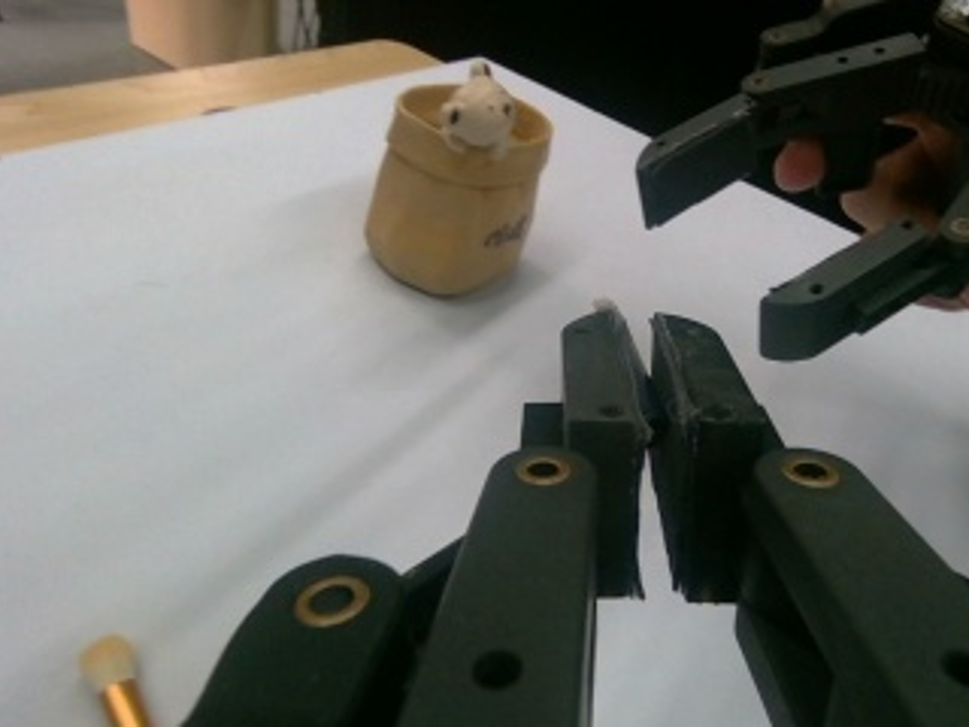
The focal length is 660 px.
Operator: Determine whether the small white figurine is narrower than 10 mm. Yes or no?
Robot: no
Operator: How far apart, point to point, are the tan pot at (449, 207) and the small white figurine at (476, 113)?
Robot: 45 mm
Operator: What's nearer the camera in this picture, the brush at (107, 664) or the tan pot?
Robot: the brush
